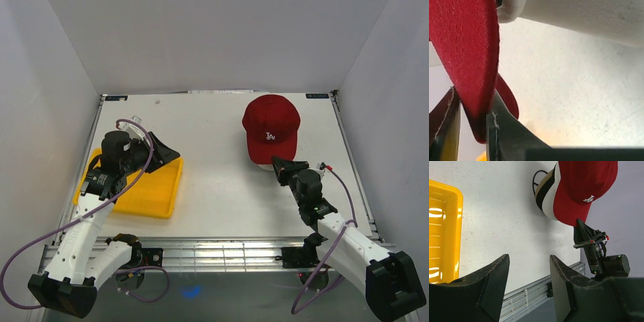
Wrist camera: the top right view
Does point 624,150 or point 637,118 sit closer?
point 624,150

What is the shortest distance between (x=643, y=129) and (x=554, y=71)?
14.8 cm

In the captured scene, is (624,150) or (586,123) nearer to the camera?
(624,150)

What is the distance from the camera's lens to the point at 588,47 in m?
0.299

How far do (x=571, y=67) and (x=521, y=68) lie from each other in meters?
0.161

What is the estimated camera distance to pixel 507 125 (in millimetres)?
97

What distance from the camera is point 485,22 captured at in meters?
0.099

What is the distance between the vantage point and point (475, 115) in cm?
11.8

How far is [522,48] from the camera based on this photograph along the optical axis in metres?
0.463

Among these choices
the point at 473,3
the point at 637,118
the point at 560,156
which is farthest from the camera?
the point at 637,118

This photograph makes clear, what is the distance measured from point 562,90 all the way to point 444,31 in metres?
0.265

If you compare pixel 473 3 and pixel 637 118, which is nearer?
pixel 473 3

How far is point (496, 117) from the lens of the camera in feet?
0.343

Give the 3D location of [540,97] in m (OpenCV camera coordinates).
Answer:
(0.005, 0.025, 0.433)

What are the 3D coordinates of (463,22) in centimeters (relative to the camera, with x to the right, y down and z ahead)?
(-2.7, -2.1, 10.5)

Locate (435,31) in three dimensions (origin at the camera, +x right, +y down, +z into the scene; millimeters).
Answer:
(-42, -21, 117)

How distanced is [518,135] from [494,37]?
0.035 meters

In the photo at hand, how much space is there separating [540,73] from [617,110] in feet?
0.517

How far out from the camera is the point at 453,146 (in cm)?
10.4

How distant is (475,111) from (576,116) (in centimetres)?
24.3

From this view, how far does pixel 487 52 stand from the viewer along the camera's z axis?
10.3 centimetres

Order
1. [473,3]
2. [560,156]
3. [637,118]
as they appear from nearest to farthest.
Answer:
[560,156], [473,3], [637,118]

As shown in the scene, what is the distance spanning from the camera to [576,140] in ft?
1.173
